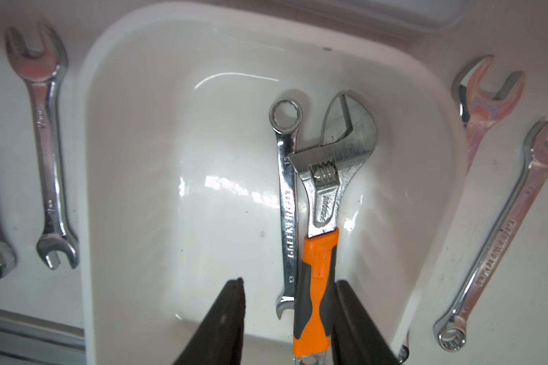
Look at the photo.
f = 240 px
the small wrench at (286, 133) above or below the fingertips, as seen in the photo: above
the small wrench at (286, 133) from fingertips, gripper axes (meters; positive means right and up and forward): [-0.007, +0.030, +0.092]
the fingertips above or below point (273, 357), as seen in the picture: above
